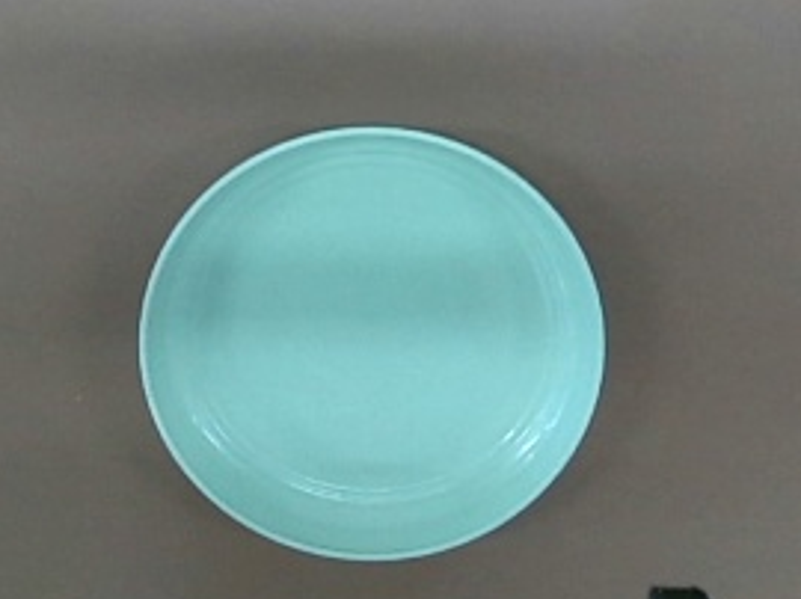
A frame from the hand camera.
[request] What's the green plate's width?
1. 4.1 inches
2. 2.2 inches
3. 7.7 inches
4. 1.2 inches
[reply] 3. 7.7 inches
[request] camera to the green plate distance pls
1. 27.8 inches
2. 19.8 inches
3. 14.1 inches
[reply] 2. 19.8 inches
